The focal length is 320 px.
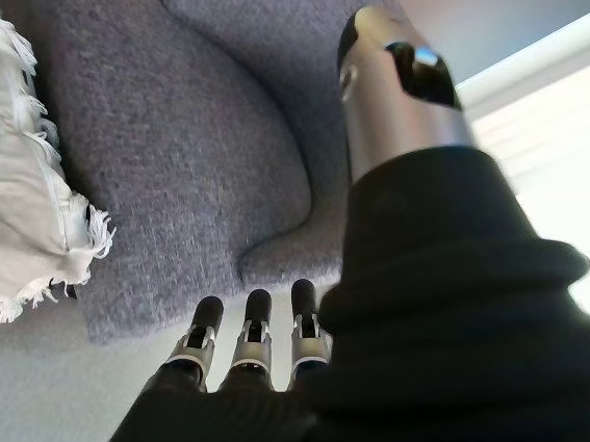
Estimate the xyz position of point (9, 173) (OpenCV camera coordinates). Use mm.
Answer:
(-321, -54, 347)

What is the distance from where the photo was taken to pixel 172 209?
18.03 inches

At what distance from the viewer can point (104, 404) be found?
2.167ft

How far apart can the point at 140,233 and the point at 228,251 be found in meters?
0.148

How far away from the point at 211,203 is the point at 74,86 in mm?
245

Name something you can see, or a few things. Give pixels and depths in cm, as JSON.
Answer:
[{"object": "cushion", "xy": [1, 174], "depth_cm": 34.3}]

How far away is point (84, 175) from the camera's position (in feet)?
1.365

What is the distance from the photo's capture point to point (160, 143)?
0.477m

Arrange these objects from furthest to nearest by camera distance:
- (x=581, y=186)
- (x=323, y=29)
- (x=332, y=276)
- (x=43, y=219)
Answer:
(x=581, y=186) > (x=323, y=29) > (x=332, y=276) > (x=43, y=219)

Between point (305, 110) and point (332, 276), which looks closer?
point (332, 276)

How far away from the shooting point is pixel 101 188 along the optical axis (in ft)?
1.338

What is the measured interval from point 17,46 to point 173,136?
217 millimetres

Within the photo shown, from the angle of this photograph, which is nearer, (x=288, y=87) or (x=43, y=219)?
(x=43, y=219)

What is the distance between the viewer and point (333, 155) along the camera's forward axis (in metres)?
0.874

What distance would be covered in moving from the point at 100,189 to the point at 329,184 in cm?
55.8

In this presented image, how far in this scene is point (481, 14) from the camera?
0.899 metres

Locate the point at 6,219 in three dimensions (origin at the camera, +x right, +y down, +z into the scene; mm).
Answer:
(-317, -1, 339)

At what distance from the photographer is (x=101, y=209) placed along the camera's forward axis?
405 mm
